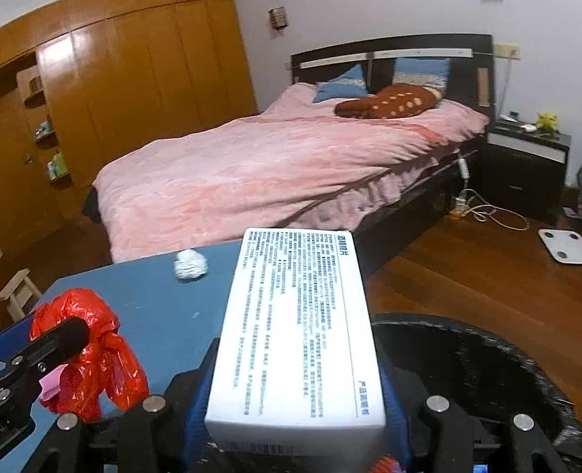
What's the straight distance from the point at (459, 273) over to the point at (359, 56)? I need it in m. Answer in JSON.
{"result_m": 1.885}
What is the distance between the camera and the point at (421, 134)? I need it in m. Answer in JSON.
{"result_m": 1.167}
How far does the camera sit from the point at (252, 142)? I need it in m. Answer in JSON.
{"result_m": 1.344}
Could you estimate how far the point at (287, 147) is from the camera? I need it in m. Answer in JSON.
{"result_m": 1.108}
